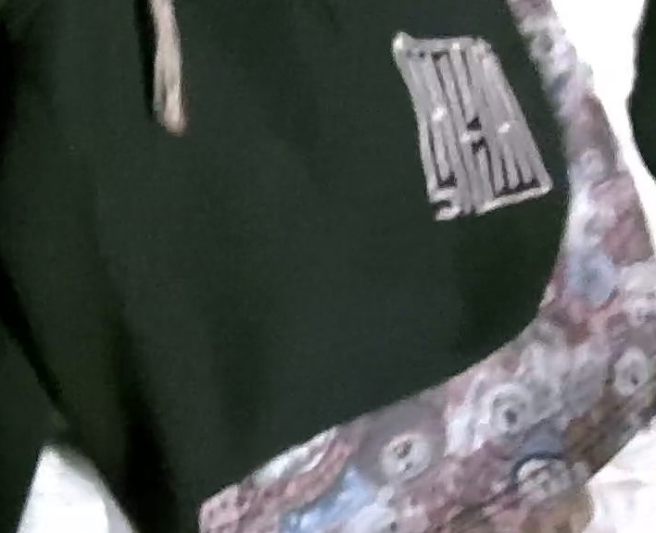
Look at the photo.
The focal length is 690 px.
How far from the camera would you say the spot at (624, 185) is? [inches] Its depth is about 15.1 inches.
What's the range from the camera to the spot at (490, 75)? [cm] The depth is 30.4 centimetres.
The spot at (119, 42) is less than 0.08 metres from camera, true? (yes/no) No
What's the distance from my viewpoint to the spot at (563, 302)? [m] It's 0.328 metres away.
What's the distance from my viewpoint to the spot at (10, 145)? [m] The depth is 0.170 metres.
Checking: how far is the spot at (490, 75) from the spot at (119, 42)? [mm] My estimate is 176 millimetres.
